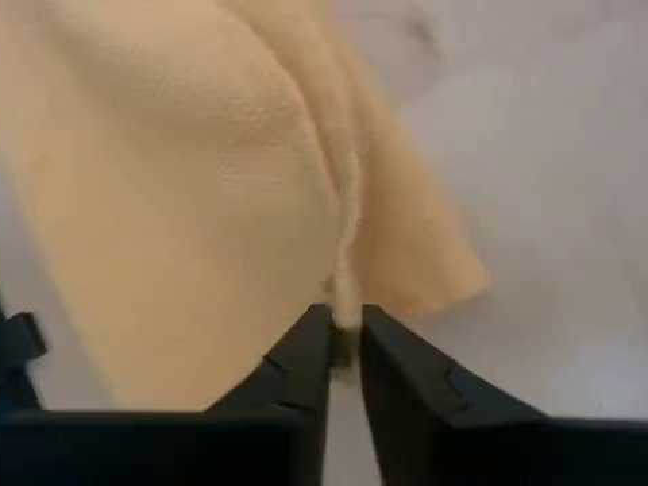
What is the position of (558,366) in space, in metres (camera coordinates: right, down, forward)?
(0.091, 0.048, 0.173)

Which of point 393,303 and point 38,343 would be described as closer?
point 393,303

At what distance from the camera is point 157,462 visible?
3.5cm

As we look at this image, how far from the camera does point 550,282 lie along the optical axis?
17.3 centimetres

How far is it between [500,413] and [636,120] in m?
0.15

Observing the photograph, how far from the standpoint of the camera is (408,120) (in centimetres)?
18.4

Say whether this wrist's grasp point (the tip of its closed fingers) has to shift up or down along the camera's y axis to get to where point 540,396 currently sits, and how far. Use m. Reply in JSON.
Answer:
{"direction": "down", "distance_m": 0.041}

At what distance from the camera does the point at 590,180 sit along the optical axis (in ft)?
0.55

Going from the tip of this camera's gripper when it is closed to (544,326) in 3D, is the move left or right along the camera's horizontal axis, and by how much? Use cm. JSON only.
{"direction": "right", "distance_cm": 8.0}

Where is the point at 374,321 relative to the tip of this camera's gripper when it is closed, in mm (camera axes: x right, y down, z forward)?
(5, -2, -16)

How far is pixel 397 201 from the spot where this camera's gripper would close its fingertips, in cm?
7.9

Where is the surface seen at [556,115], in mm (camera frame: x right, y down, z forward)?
(89, -49, 171)

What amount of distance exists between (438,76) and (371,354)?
134mm

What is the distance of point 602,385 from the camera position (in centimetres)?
16.9

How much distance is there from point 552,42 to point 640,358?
123 mm

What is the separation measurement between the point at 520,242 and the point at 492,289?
0.071 feet

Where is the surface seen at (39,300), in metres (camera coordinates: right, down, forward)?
(-0.155, 0.031, 0.230)

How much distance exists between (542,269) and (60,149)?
22.7 centimetres

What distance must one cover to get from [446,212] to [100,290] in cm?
16.2

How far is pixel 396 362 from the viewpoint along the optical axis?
7.5 cm

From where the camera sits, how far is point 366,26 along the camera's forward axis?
0.19m

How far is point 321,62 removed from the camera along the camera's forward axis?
0.576ft

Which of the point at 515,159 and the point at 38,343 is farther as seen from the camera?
the point at 38,343

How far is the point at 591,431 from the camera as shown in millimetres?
36

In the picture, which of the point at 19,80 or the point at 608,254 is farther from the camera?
the point at 19,80
